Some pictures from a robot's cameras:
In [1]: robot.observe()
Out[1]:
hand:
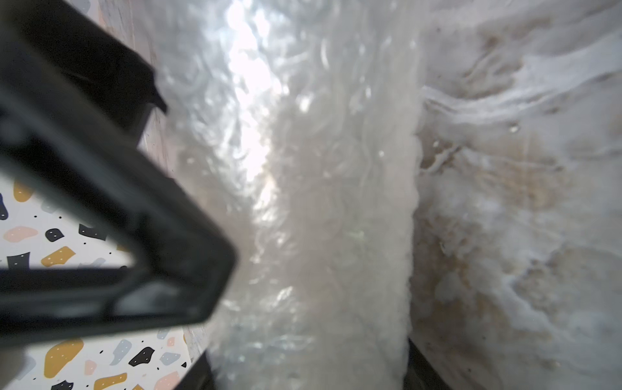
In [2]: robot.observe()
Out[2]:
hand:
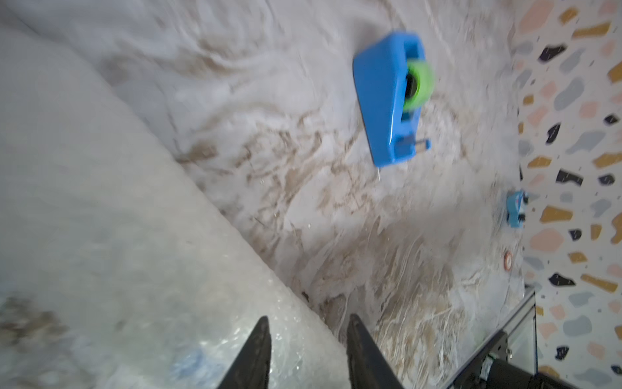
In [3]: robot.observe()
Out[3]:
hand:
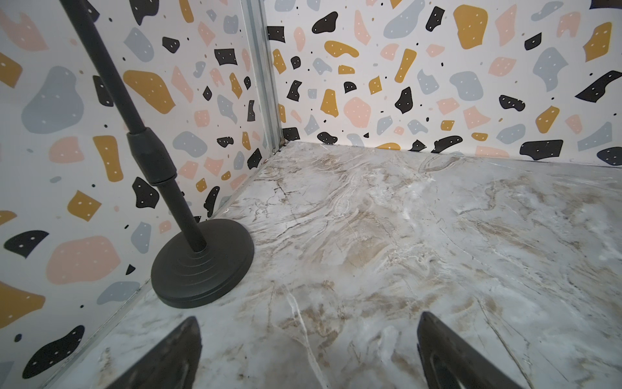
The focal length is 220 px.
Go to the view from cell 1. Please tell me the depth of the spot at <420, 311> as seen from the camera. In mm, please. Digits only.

90

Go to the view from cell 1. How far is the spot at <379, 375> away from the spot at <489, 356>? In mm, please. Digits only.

46

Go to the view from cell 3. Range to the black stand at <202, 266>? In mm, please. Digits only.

236

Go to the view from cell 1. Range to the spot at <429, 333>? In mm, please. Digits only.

89

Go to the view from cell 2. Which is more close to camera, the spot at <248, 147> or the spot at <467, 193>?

spot at <248, 147>

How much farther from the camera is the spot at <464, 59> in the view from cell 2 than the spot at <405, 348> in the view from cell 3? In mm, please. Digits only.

207

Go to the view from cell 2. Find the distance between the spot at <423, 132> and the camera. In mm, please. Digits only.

315

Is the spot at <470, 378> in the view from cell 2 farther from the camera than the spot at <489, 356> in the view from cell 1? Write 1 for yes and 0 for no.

1

